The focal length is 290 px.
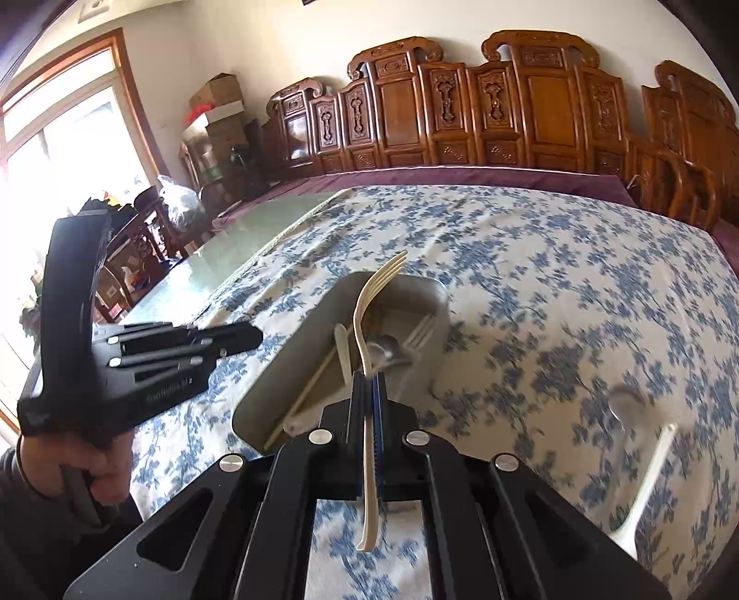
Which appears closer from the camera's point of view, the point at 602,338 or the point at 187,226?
the point at 602,338

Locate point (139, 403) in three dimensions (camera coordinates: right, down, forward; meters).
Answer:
(-0.106, 0.042, 0.095)

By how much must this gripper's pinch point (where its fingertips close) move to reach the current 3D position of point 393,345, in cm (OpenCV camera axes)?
(2.5, -0.3, 15.8)

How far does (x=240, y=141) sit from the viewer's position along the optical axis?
1599 millimetres

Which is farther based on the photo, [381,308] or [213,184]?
[213,184]

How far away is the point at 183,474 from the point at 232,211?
1.569m

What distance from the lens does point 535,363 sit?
0.743 feet

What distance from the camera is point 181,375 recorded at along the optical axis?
0.118m

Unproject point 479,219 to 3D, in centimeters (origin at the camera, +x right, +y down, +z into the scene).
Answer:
(19.1, -15.8, 44.4)

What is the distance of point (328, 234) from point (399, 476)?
0.506 meters

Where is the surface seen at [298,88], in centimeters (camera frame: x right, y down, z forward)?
(-41.9, -135.1, 129.1)

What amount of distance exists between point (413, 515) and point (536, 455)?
10.2 centimetres

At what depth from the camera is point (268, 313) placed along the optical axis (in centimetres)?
39.4

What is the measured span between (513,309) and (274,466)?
0.287 m

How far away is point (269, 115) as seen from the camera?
4.968 feet

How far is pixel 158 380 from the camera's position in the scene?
106 millimetres

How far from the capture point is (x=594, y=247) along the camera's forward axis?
0.316m

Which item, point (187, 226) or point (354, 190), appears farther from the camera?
point (187, 226)

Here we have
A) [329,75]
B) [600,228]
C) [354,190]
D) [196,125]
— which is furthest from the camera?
[196,125]

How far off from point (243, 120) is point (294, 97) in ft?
1.838

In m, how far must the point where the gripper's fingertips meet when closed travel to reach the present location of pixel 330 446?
0.056

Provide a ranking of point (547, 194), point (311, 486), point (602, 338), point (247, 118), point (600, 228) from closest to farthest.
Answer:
point (311, 486), point (602, 338), point (600, 228), point (547, 194), point (247, 118)

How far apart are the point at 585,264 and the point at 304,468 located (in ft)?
1.320

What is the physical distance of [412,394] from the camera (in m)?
0.212

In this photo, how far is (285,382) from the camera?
0.831ft

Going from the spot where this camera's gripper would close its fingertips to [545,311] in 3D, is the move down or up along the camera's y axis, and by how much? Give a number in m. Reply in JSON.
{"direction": "up", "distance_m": 0.037}

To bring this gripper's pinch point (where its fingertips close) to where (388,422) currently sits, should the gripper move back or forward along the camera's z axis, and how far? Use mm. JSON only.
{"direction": "back", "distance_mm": 42}
